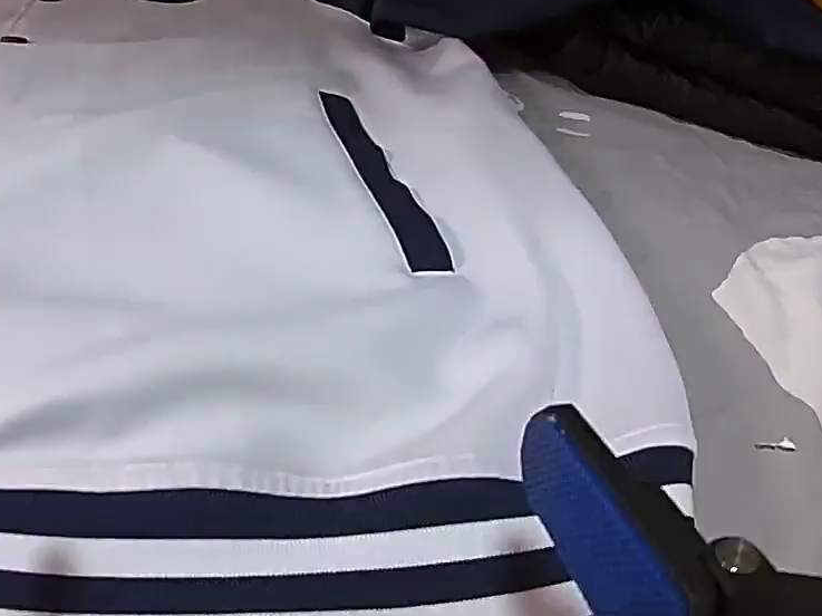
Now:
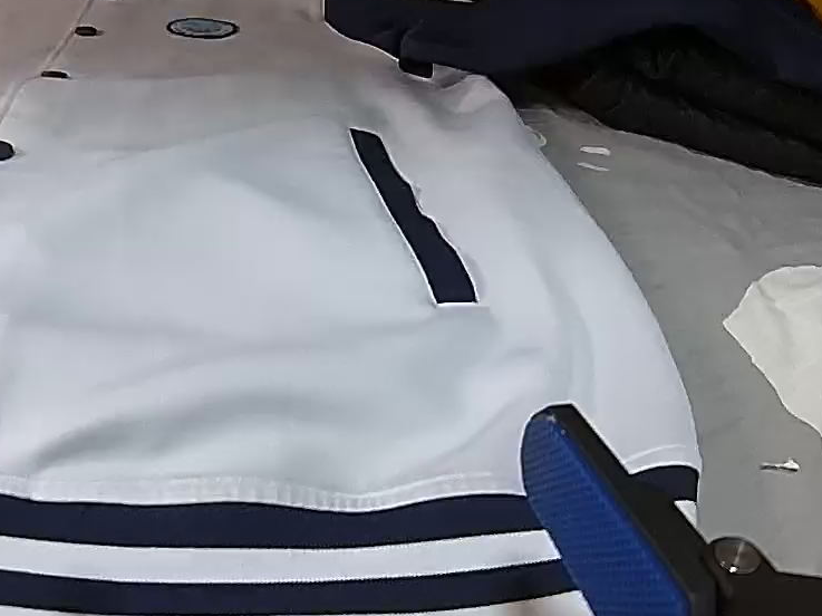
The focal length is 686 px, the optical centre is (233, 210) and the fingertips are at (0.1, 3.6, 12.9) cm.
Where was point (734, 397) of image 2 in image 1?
[726, 373]
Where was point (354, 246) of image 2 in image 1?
[324, 213]
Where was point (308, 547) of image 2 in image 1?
[277, 537]
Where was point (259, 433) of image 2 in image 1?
[222, 414]
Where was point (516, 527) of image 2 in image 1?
[502, 513]
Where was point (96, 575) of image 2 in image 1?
[52, 569]
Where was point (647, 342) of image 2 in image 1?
[636, 315]
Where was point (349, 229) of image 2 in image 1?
[320, 195]
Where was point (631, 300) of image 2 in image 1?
[619, 272]
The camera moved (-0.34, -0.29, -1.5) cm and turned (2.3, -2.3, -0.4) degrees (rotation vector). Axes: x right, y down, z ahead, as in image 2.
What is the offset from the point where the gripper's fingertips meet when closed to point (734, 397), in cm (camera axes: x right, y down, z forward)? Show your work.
Same point in image 1: (726, 373)
Lens distortion: too large to triangulate
Depth ≈ 19.8 cm
Right of the camera ≈ 18.7 cm
Down from the camera ≈ 7.0 cm
Offset = (right, down, depth) − fingertips = (18.7, 7.0, 19.8) − (0.1, 3.6, 12.9) = (18.6, 3.4, 6.9) cm
Between the fingers? no
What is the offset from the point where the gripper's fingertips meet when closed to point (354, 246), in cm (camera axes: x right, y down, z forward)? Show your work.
Same point in image 1: (324, 213)
Lens distortion: small
Corrected for the turn = (324, 213) rotated by (-2.3, 2.3, 0.4) degrees = (352, 241)
Shift in y = 241 − 246 = -5 px, too small to triangulate
Depth ≈ 27.2 cm
Right of the camera = (x − centre x) × depth / focal length = (354 − 233) × 27.2 / 686 = 4.8 cm
Down from the camera = (y − centre y) × depth / focal length = (246 − 210) × 27.2 / 686 = 1.4 cm
Offset = (right, down, depth) − fingertips = (4.8, 1.4, 27.2) − (0.1, 3.6, 12.9) = (4.7, -2.2, 14.3) cm
Between the fingers? no
